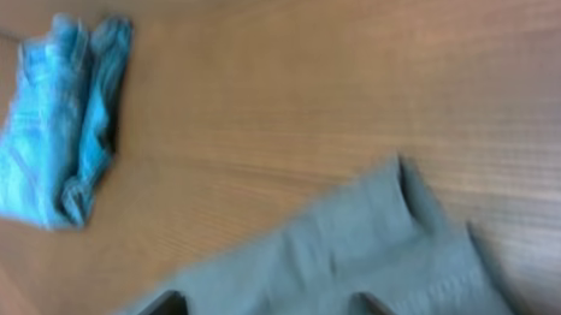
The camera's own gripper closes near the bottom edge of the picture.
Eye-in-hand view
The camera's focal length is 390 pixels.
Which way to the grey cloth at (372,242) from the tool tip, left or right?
Right.
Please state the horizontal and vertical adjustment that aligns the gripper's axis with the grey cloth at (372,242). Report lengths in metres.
0.06 metres right, 0.06 metres down.
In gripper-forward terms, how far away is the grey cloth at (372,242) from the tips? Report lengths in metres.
0.11 metres.
